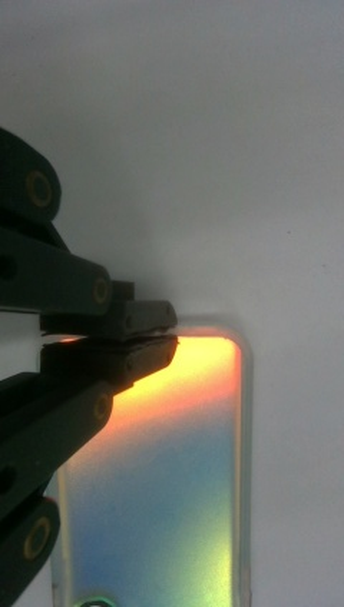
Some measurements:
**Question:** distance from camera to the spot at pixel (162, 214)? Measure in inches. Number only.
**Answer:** 4.3

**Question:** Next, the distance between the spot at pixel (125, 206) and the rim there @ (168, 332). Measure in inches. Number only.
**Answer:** 1.9

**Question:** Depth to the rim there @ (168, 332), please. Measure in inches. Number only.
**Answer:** 3.7

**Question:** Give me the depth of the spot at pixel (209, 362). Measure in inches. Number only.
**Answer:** 3.8

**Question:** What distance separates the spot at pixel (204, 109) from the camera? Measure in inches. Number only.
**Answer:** 4.1

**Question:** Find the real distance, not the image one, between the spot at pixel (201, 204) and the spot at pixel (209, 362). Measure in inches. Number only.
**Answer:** 2.1

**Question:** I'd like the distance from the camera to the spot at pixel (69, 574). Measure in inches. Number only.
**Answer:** 4.1

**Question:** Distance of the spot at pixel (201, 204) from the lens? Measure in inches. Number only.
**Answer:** 4.2

